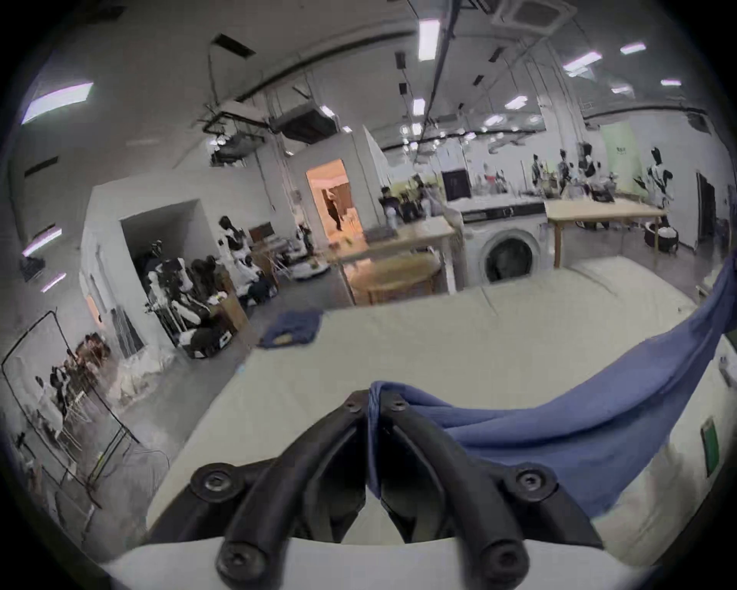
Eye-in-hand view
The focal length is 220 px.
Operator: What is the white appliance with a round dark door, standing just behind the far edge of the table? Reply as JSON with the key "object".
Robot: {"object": "washing machine"}
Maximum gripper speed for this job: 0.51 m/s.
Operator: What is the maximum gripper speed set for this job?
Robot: 0.51 m/s
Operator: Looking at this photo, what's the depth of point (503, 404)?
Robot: I'd estimate 42.1 centimeters.
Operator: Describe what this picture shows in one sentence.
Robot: A black gripper holds a piece of blue cloth over a large pale-covered table in a big workshop with robots, wooden tables and a front-loading machine in the background.
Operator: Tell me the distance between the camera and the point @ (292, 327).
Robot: Approximately 99.0 centimeters.
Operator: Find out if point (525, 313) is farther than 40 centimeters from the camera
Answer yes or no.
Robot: yes
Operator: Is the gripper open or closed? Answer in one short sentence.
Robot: The gripper is closed, pinching some cloth.
